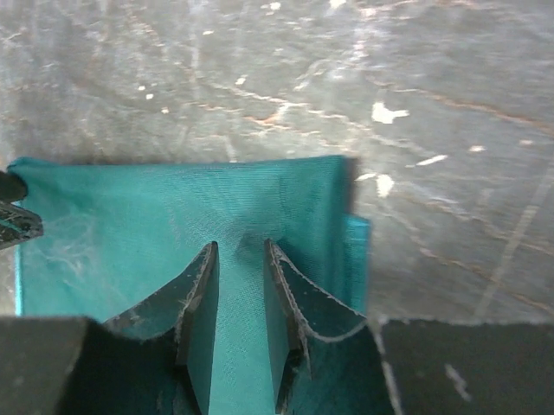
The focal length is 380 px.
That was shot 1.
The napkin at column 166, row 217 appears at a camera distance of 182 mm.
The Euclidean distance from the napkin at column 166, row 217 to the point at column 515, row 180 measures 142 mm.
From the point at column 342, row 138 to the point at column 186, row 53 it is 88 mm.
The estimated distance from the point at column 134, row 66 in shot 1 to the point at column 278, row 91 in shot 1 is 88 mm.
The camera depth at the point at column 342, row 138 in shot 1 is 143 mm.
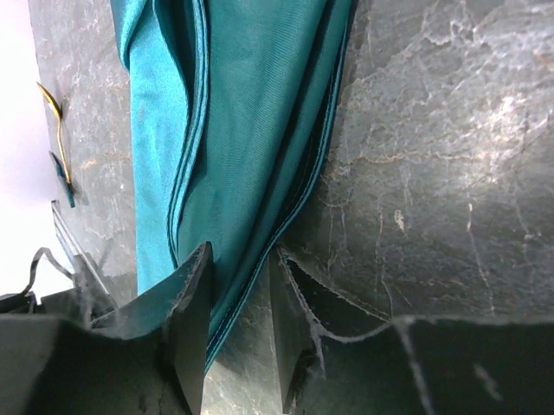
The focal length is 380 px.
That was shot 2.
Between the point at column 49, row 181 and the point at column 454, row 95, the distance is 748 mm.
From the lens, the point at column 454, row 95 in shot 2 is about 95 mm away.
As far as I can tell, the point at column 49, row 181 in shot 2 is 673 mm from the camera.
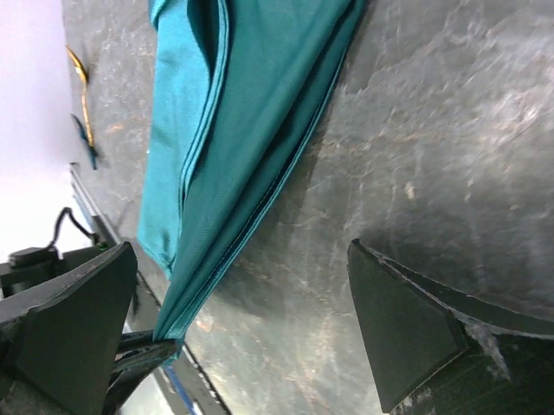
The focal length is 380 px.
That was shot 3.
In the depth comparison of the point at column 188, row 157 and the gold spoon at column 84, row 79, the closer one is the point at column 188, row 157.
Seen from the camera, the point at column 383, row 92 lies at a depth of 135 mm.
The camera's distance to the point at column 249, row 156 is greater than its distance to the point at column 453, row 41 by 59 mm.
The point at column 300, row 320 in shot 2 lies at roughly 77 mm from the camera.
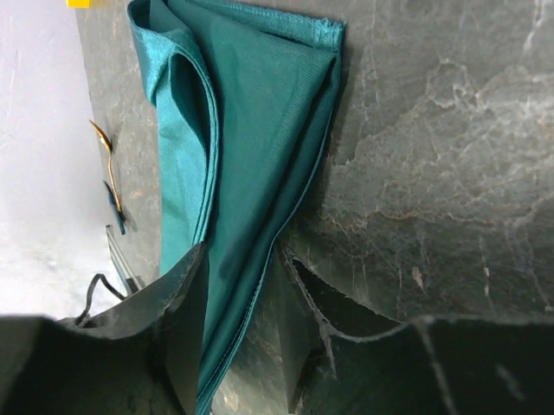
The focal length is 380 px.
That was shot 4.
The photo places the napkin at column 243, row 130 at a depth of 159 mm.
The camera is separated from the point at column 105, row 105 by 486 mm.
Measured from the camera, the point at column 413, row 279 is 113 mm away.
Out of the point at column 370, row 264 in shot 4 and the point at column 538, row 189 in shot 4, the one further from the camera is the point at column 370, row 264 in shot 4.
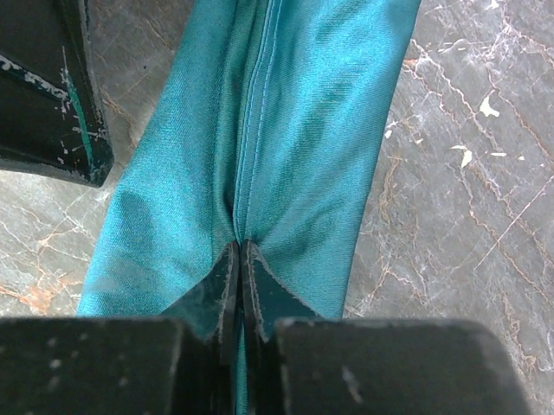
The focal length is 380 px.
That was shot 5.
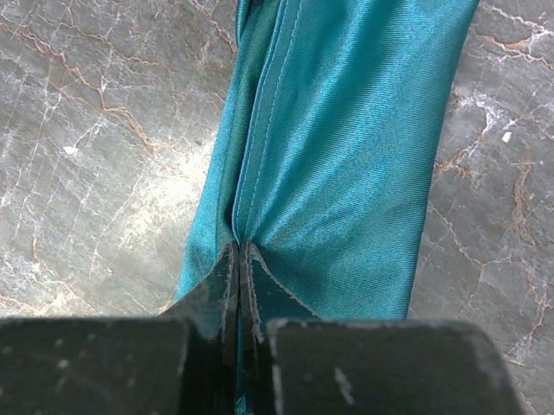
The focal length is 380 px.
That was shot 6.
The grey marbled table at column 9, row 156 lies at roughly 167 mm from the camera.
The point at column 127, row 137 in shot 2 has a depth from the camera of 283 mm.
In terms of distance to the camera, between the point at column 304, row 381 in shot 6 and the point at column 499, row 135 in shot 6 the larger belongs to the point at column 499, row 135 in shot 6.
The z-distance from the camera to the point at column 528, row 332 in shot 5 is 206 mm.
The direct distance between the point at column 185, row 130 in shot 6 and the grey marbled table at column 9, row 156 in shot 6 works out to 89 mm.
